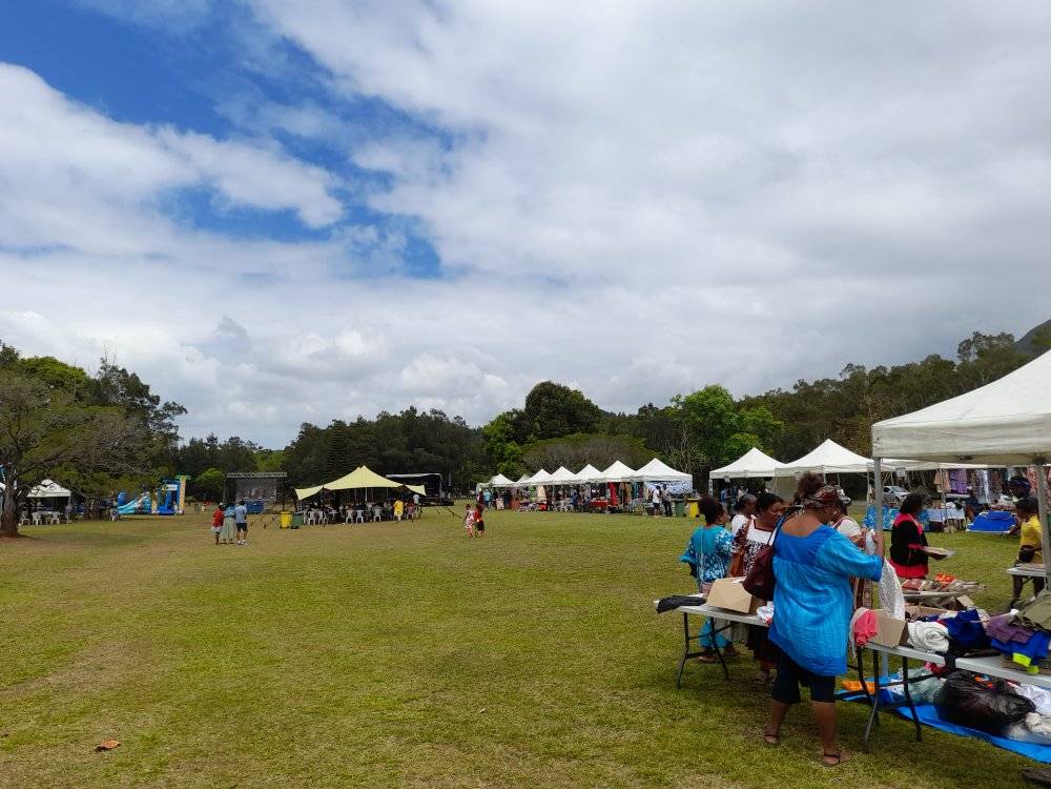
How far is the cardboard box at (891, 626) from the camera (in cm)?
459.8
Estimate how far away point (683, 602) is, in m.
5.82
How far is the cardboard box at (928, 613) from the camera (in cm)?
553.9
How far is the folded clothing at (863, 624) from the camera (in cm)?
475.0
